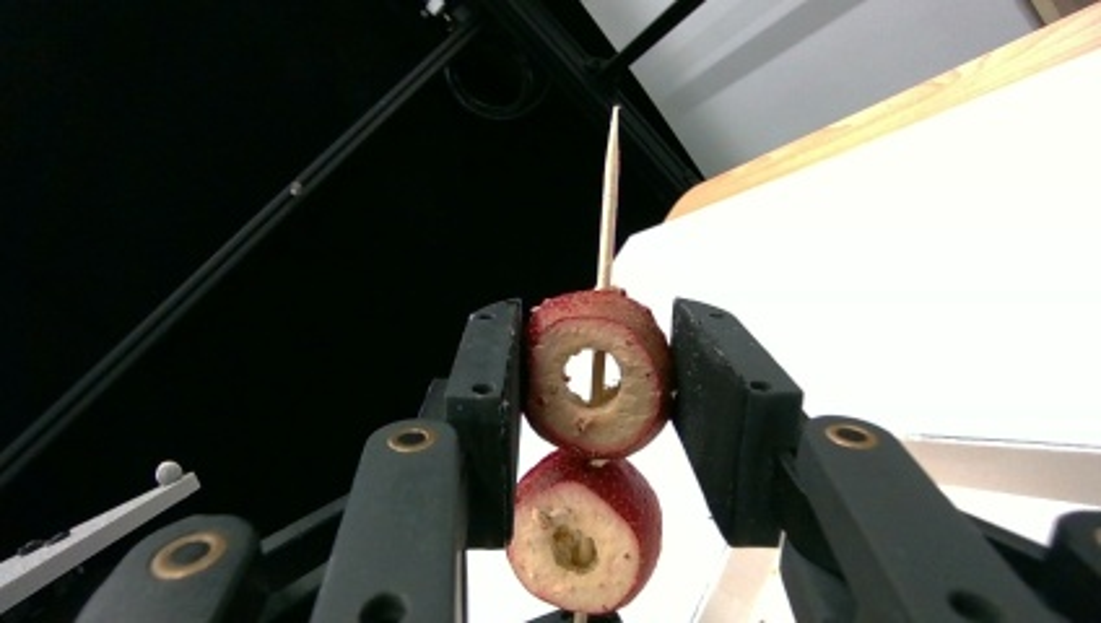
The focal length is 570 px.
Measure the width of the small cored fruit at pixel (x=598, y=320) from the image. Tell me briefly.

2.4cm

